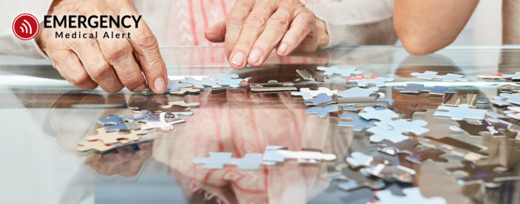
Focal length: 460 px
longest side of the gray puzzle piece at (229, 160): 5.0 centimetres
